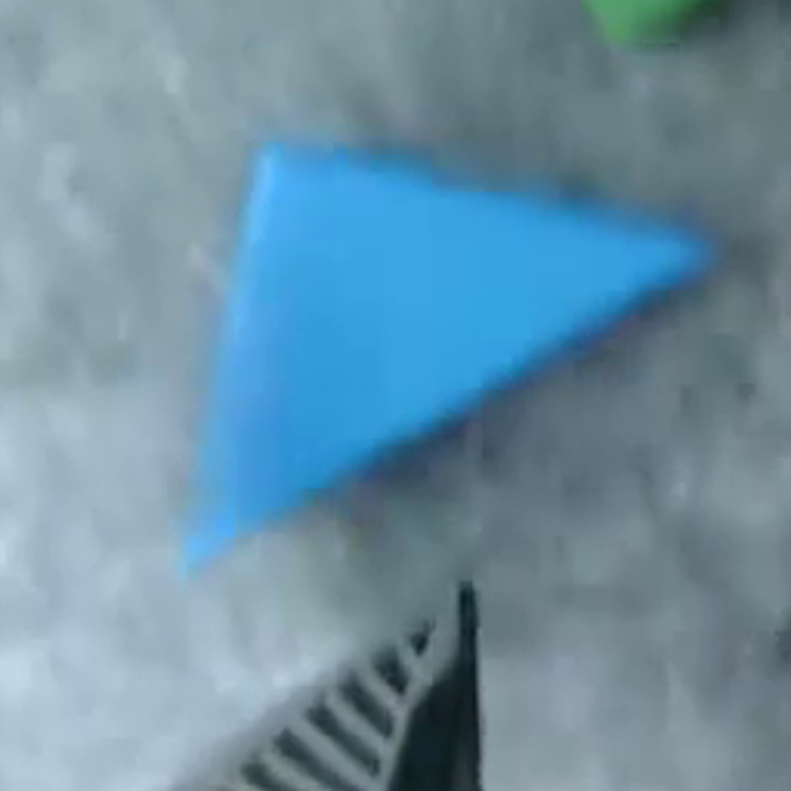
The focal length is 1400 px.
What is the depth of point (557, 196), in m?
0.12
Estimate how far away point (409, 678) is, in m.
0.11
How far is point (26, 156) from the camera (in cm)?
12.1
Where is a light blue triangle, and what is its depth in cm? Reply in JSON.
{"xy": [387, 310], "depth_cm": 11.3}
